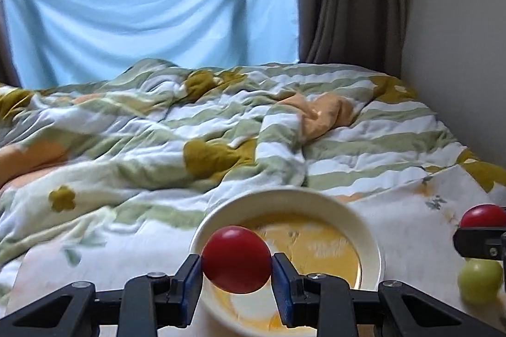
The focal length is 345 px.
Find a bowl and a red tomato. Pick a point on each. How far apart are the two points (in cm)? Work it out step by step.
Bowl: at (369, 245), depth ≈ 34.2 cm
Red tomato: at (236, 259), depth ≈ 14.3 cm
Offset in the image plane ≈ 14.4 cm
Depth offset = 34.2 - 14.3 = 19.9 cm
Total distance = √(offset in the image plane² + depth offset²) = √(14.4² + 19.9²) = 24.6 cm
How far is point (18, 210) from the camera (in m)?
0.660
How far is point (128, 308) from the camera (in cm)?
8.5
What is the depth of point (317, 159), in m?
0.832
